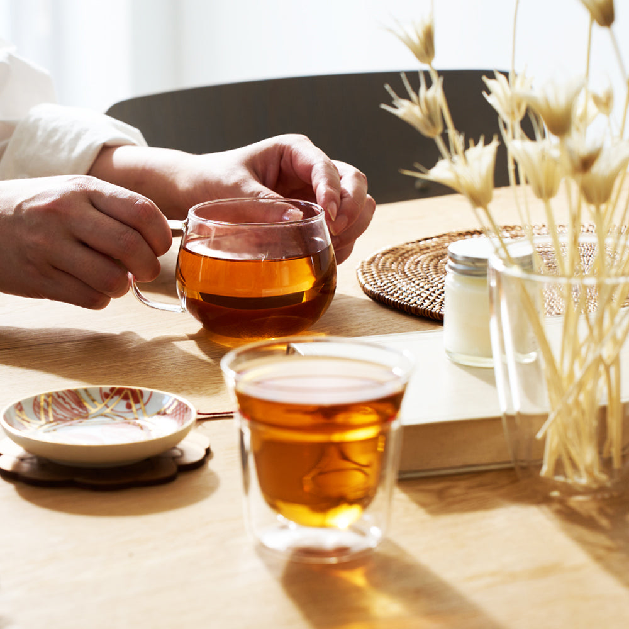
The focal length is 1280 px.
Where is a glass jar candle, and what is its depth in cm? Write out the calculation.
Location: (471, 299)
Endpoints: (462, 363), (480, 236)
Apparent span = sqrt((480 - 462)^2 + (363 - 236)^2) = 128 px
True span ≈ 7.1 cm
Distance = focal length * true span / apparent span = 1280 * 7.1 / 128 = 71.0 cm
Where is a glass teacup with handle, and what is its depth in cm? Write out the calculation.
Location: (252, 267)
Endpoints: (131, 286), (333, 256)
Apparent span = sqrt((333 - 131)^2 + (286 - 256)^2) = 204 px
True span ≈ 12.4 cm
Distance = focal length * true span / apparent span = 1280 * 12.4 / 204 = 77.8 cm
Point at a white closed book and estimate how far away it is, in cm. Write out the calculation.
Location: (447, 411)
Endpoints: (414, 333), (471, 469)
Apparent span = sqrt((471 - 414)^2 + (469 - 333)^2) = 147 px
True span ≈ 7.3 cm
Distance = focal length * true span / apparent span = 1280 * 7.3 / 147 = 63.6 cm
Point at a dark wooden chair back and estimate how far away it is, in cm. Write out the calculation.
Location: (321, 120)
Endpoints: (110, 111), (497, 133)
Apparent span = sqrt((497 - 110)^2 + (133 - 111)^2) = 388 px
True span ≈ 47.0 cm
Distance = focal length * true span / apparent span = 1280 * 47.0 / 388 = 155.1 cm
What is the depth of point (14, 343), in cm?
80.8
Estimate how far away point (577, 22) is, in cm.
200.2
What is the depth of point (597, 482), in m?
0.592
